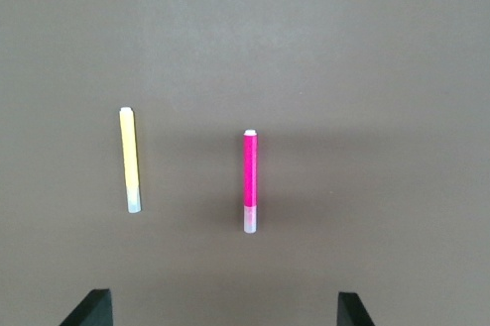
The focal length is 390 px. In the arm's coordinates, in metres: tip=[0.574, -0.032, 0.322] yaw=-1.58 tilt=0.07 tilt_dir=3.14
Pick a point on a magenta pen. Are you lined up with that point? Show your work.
Magenta pen: pixel (251, 181)
Spot straight below the gripper: (242, 160)
Offset right in the image ~ 0.011 m
Offset up in the image ~ -0.026 m
Image right, in the arm's axes = (cos(yaw), sin(yaw)) = (cos(-1.58), sin(-1.58)) = (-0.009, -1.000)
Image up, in the arm's axes = (-sin(yaw), cos(yaw)) = (1.000, -0.009)
Move = offset right * image right + offset up * image up = 0.011 * (-0.009, -1.000) + (-0.026) * (1.000, -0.009) = (-0.026, -0.011) m
New position = tip + move = (0.574, -0.032) + (-0.026, -0.011) = (0.548, -0.043) m
Distance to move = sqrt((-0.026)**2 + (-0.011)**2) = 0.028 m
Lined up (within 0.02 m)? 0.028 >= 0.02, so no
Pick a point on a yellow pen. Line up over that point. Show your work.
Yellow pen: pixel (129, 161)
Spot straight below the gripper: (242, 160)
Offset right in the image ~ -0.140 m
Offset up in the image ~ 0.003 m
Image right, in the arm's axes = (cos(yaw), sin(yaw)) = (cos(-1.58), sin(-1.58)) = (-0.009, -1.000)
Image up, in the arm's axes = (-sin(yaw), cos(yaw)) = (1.000, -0.009)
Move = offset right * image right + offset up * image up = -0.140 * (-0.009, -1.000) + 0.003 * (1.000, -0.009) = (0.004, 0.140) m
New position = tip + move = (0.574, -0.032) + (0.004, 0.140) = (0.578, 0.108) m
Distance to move = sqrt(0.004**2 + 0.140**2) = 0.140 m
Already lined up (within 0.02 m)? 0.140 >= 0.02, so no
